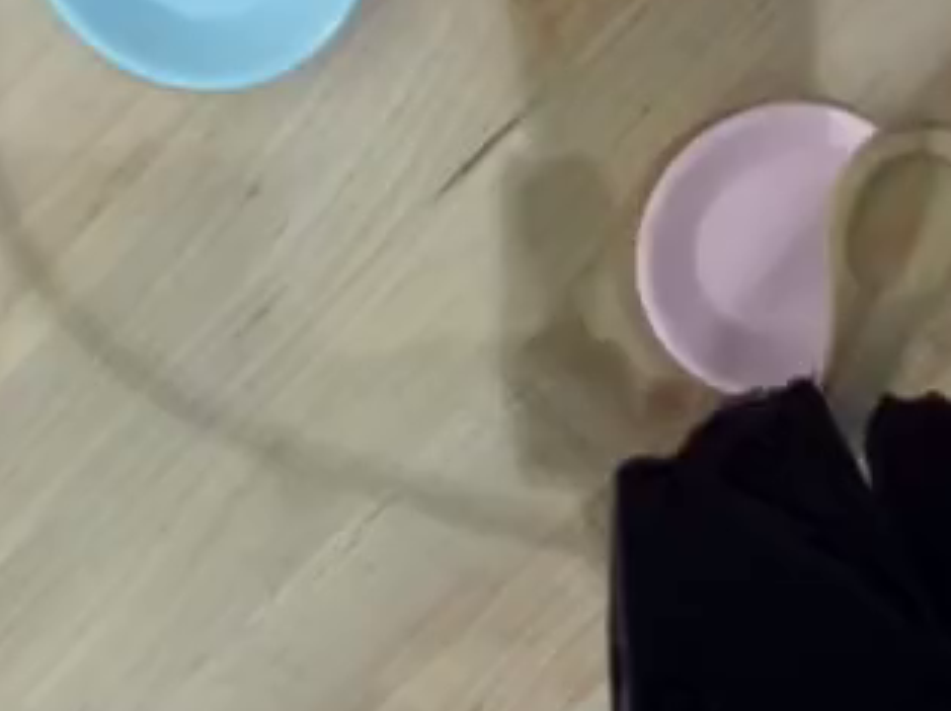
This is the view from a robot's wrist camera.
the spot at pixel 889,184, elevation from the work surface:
4.3 in
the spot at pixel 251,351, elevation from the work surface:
0.0 in
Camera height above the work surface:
11.3 in
